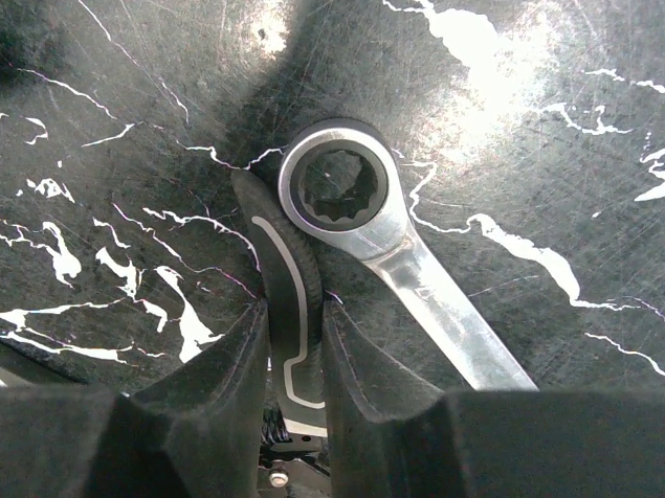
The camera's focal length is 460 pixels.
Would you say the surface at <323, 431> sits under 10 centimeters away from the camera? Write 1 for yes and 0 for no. 0
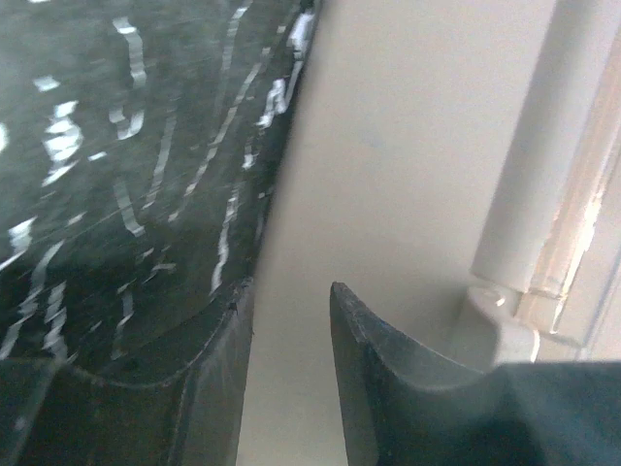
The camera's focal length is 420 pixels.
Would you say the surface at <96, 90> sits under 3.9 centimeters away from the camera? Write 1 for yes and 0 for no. 0
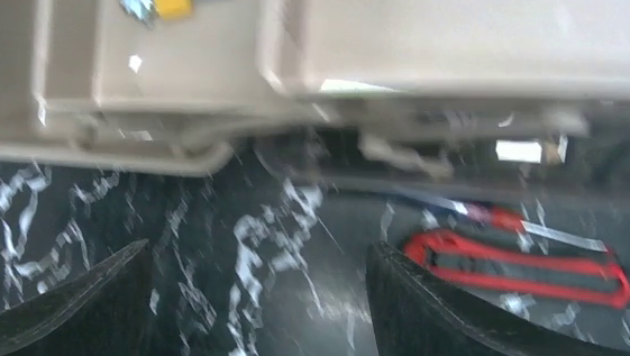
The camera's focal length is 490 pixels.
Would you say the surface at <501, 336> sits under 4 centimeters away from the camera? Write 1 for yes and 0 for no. 0
